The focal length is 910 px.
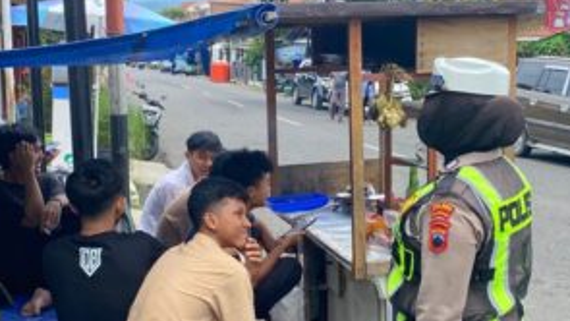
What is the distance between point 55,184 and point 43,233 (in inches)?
24.1

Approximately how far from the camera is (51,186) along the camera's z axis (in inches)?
232

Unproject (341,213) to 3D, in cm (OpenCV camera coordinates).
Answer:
(33, 31, 529)

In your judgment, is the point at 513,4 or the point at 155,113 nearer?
the point at 513,4

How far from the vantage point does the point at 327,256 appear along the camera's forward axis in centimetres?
465

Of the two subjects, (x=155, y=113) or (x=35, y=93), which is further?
(x=155, y=113)

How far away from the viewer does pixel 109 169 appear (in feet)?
13.2

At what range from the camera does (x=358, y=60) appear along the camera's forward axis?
3968 millimetres

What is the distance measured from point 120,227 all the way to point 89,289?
2004 mm

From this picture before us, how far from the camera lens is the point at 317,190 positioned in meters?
6.25

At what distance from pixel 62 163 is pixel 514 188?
7.86 meters

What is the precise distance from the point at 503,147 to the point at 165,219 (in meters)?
2.46

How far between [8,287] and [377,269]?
2541mm

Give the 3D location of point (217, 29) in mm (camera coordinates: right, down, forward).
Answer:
(-264, -511, 3588)

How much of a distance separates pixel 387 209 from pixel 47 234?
1998mm

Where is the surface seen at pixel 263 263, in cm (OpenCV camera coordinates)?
(-10, 50, 440)

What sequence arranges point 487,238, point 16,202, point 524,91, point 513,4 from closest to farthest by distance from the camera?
point 487,238, point 513,4, point 16,202, point 524,91

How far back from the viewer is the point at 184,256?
3503mm

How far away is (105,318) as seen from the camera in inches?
148

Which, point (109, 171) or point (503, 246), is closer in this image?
point (503, 246)

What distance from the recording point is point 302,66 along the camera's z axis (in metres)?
5.85

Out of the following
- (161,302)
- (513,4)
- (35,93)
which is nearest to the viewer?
(161,302)

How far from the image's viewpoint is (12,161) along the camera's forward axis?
210 inches
